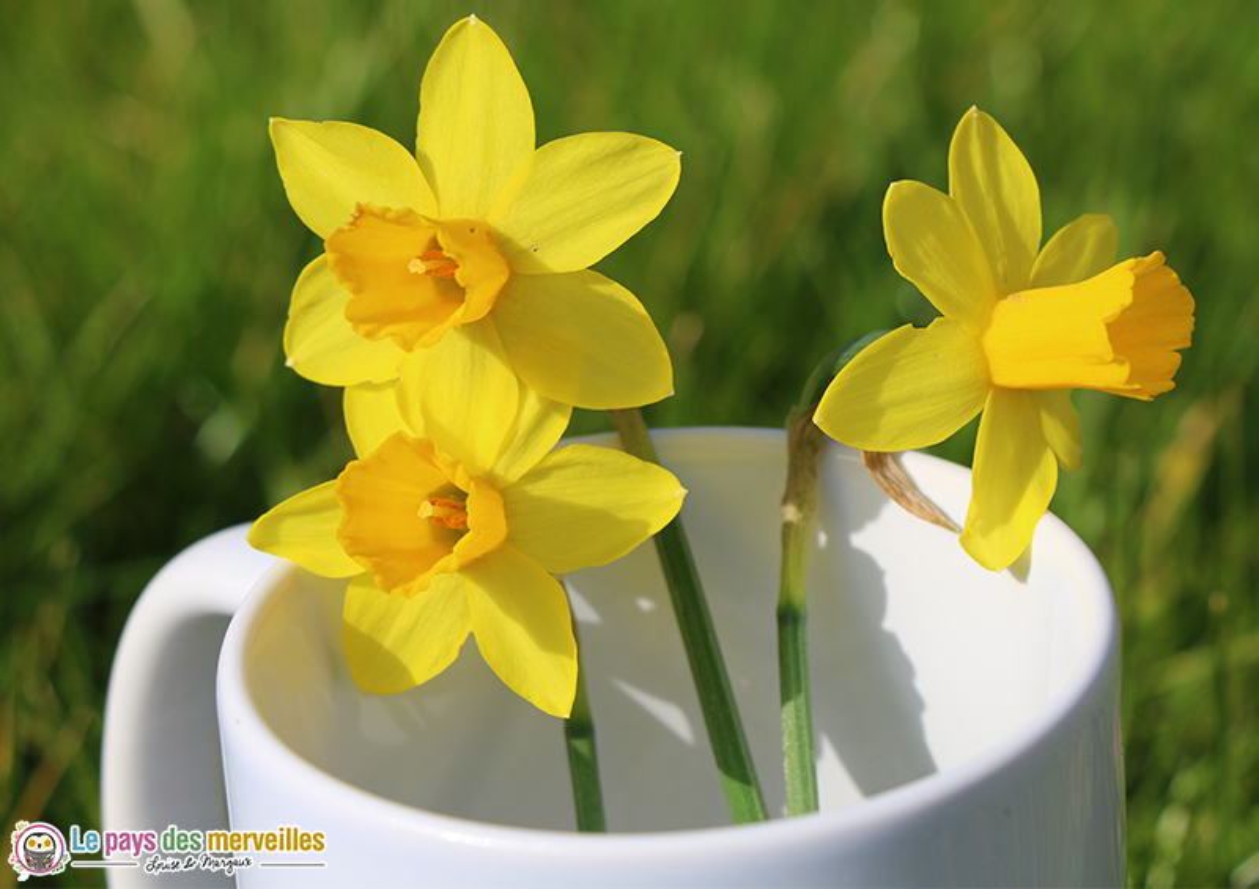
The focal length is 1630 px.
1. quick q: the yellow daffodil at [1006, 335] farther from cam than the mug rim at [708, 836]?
Yes
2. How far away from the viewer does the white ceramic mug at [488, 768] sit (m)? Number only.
0.172
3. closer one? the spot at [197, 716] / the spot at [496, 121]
spot at [496, 121]
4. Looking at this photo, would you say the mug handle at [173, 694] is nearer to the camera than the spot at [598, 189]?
No
